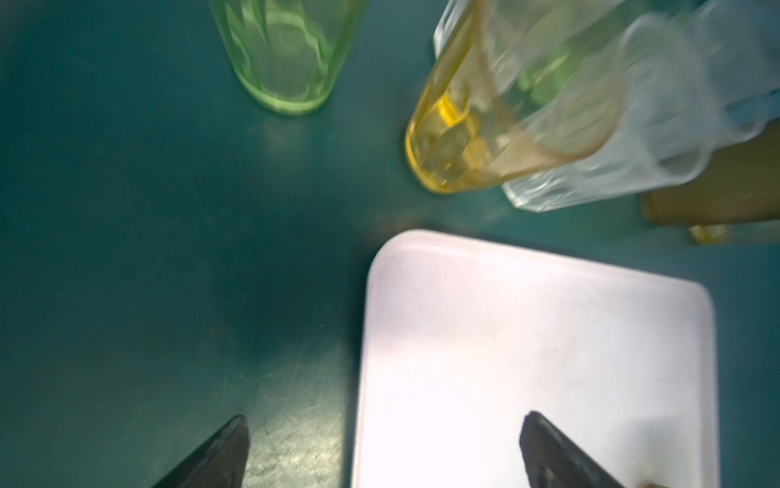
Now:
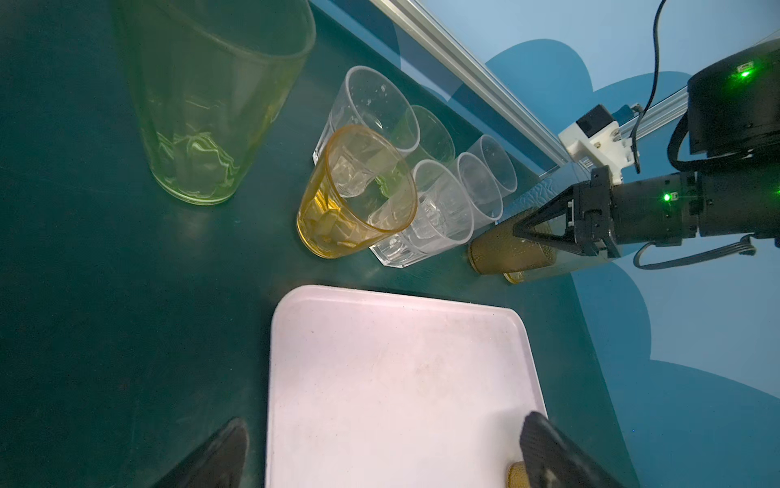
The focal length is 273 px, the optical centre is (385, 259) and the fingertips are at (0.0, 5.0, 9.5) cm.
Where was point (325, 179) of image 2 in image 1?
[465, 65]
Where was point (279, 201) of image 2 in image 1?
[385, 108]
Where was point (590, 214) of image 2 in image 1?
out of view
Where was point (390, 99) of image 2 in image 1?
out of view
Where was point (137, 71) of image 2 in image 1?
out of view
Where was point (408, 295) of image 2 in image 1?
[544, 252]
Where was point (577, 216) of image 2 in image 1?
out of view
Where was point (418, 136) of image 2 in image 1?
out of view
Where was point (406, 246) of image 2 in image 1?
[559, 180]
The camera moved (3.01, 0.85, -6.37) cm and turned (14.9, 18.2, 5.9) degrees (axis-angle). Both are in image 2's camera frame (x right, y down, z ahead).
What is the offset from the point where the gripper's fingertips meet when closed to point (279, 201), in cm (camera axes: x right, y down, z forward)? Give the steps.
Same point in image 1: (385, 108)
Lens distortion: small, but non-square pixels can throw off triangulation
Estimated depth ≈ 25.2 cm
Right of the camera ≈ -9.8 cm
Down from the camera ≈ -5.0 cm
Offset = (right, down, depth) − fingertips = (-9.8, -5.0, 25.2) − (0.0, 5.0, 9.5) = (-9.8, -10.0, 15.7) cm
Between the fingers? no
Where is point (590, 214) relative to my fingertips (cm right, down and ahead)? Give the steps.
Same point in image 1: out of view, so can't triangulate
Estimated depth ≈ 25.2 cm
Right of the camera ≈ 19.0 cm
Down from the camera ≈ -4.0 cm
Offset = (right, down, depth) − fingertips = (19.0, -4.0, 25.2) − (0.0, 5.0, 9.5) = (19.0, -9.0, 15.7) cm
Between the fingers? no
